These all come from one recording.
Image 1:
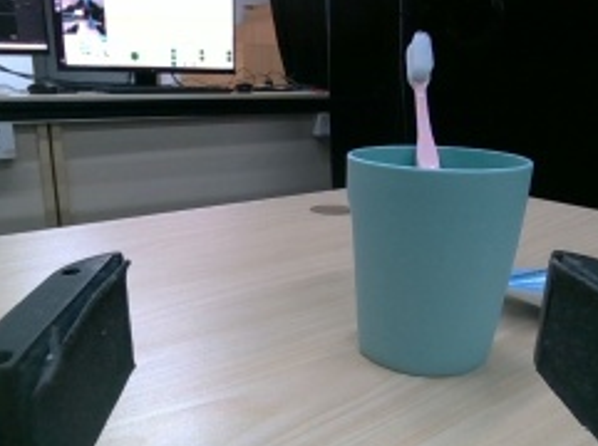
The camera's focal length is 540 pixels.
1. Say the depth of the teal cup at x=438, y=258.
9.2 inches.
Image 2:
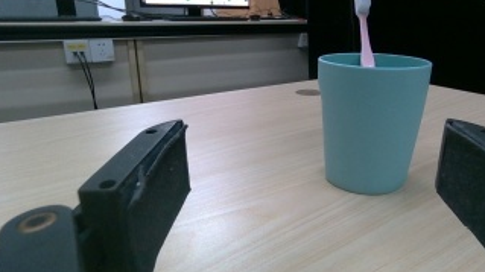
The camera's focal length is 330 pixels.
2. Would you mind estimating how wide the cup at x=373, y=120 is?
2.8 inches.
